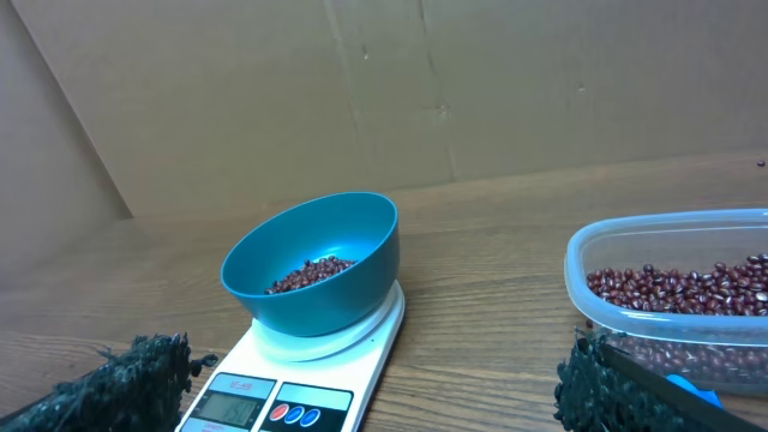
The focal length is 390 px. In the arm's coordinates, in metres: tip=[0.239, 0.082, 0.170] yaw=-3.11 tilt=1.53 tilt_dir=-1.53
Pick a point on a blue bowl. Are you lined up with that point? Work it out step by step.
Blue bowl: at (342, 223)
Spot straight below the gripper: below the image
Offset right in the image ≈ -0.076 m
Offset up in the image ≈ 0.311 m
Image right, in the arm's axes = (cos(yaw), sin(yaw)) = (cos(-3.11), sin(-3.11)) = (-1.000, -0.032)
Image up, in the arm's axes = (-sin(yaw), cos(yaw)) = (0.032, -1.000)
Move = offset right × image right + offset up × image up = -0.076 × (-1.000, -0.032) + 0.311 × (0.032, -1.000) = (0.086, -0.309) m
New position = tip + move = (0.239, 0.082) + (0.086, -0.309) = (0.325, -0.227) m
Length of the move = √(0.086² + (-0.309)²) = 0.321 m
Lined up (within 0.02 m)? 0.321 ≥ 0.02, so no
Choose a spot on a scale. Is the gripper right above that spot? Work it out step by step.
Scale: at (292, 383)
Spot straight below the gripper: below the image
Offset right in the image ≈ -0.121 m
Offset up in the image ≈ 0.152 m
Image right, in the arm's axes = (cos(yaw), sin(yaw)) = (cos(-3.11), sin(-3.11)) = (-1.000, -0.032)
Image up, in the arm's axes = (-sin(yaw), cos(yaw)) = (0.032, -1.000)
Move = offset right × image right + offset up × image up = -0.121 × (-1.000, -0.032) + 0.152 × (0.032, -1.000) = (0.126, -0.148) m
New position = tip + move = (0.239, 0.082) + (0.126, -0.148) = (0.365, -0.066) m
Length of the move = √(0.126² + (-0.148)²) = 0.194 m
Lined up (within 0.02 m)? 0.194 ≥ 0.02, so no
